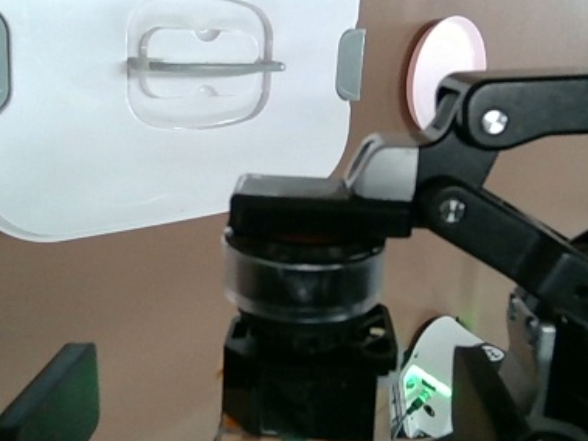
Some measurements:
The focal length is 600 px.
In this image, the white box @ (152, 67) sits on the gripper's left.
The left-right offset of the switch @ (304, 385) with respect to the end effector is 0.009 metres right.
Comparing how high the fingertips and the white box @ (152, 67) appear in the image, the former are lower.
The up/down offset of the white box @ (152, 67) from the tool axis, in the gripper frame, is 0.096 metres up.
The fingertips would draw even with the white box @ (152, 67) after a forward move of 0.233 metres.
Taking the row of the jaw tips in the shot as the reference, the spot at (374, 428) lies below it.
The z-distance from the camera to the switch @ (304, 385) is 0.154 metres.
